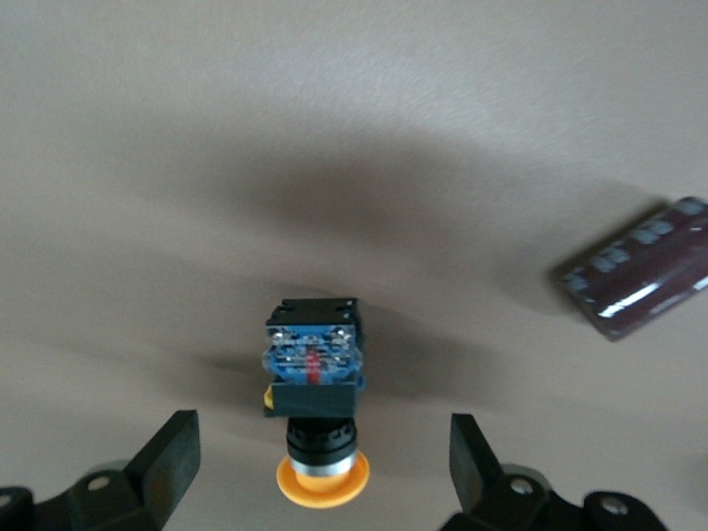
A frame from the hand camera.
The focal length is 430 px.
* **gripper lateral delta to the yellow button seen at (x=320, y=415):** Left: 0.3 cm
